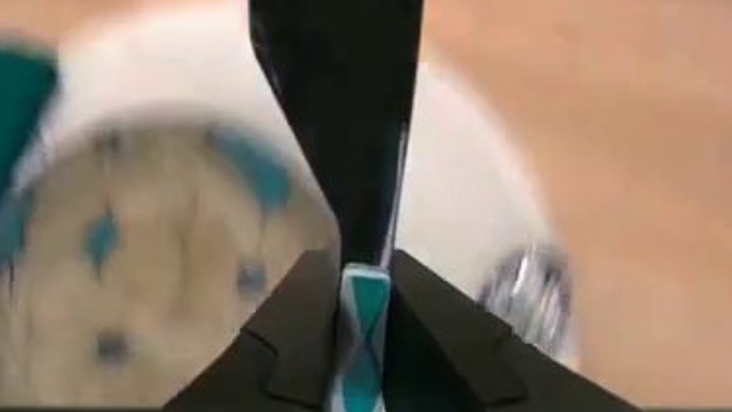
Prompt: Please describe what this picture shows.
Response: The picture is a blurry close view of a dark gripper with a black object and a teal and white piece between its jaws, above a round white item with a beige, teal-marked area, on a light brown surface.

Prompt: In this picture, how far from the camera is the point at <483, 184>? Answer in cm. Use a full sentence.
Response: Looking through the camera, the point at <483, 184> is about 31.9 centimeters away.

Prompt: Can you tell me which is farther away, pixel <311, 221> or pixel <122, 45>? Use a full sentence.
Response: Looking at pixel <311, 221> and pixel <122, 45>, the one further back is pixel <122, 45>.

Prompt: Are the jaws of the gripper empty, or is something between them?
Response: Something is between the jaws of the gripper.

